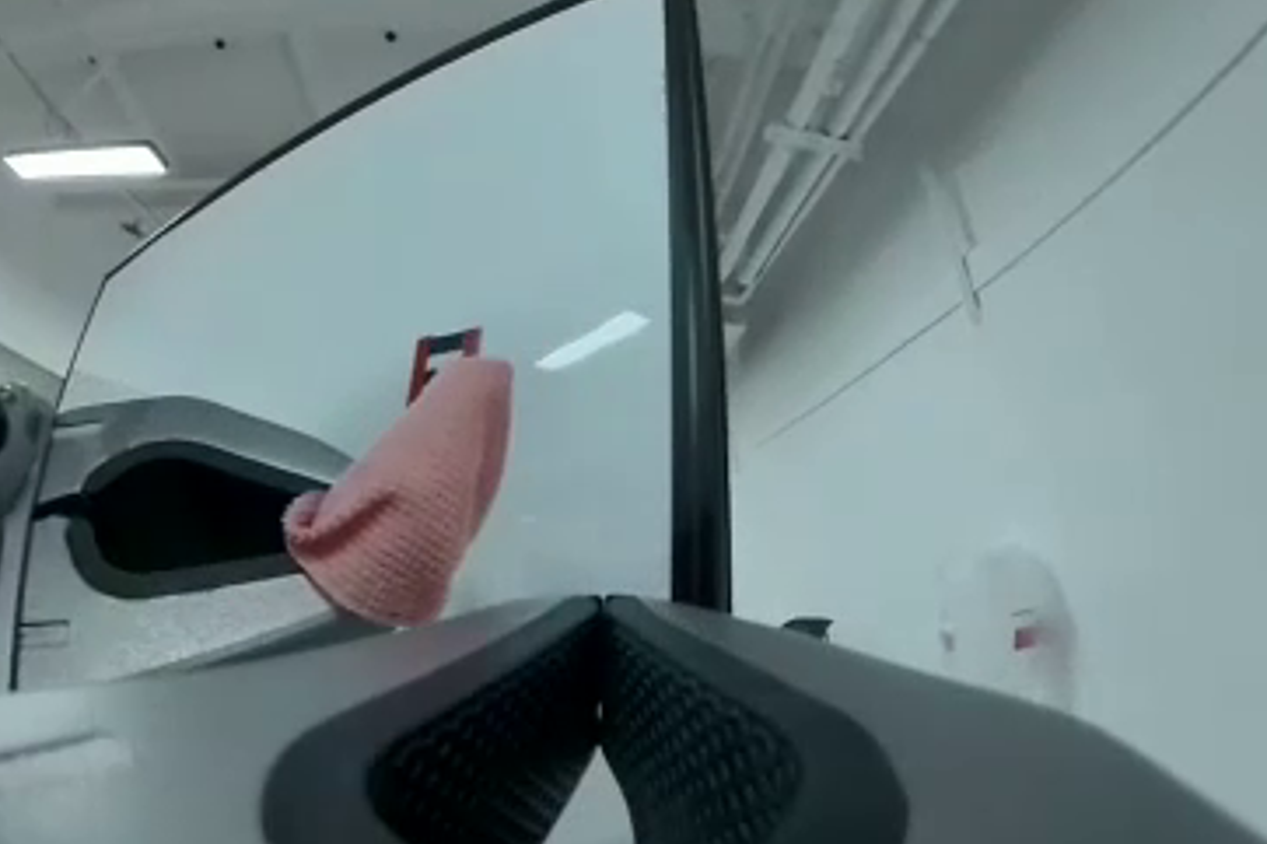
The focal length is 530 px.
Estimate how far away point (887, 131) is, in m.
2.118
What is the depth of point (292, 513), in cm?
12.5
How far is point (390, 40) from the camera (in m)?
2.505
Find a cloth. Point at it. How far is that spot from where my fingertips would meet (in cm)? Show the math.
Where the fingertips would meet: at (564, 597), depth ≈ 10.7 cm
Cloth: at (411, 488), depth ≈ 13.0 cm
Forward = object depth - fingertip depth = 13.0 - 10.7 = 2.3 cm
Right of the fingertips ≈ -4.1 cm
Down from the fingertips ≈ -1.7 cm
Distance = √(forward² + right² + down²) = √(2.3² + (-4.1)² + (-1.7)²) = 5.0 cm
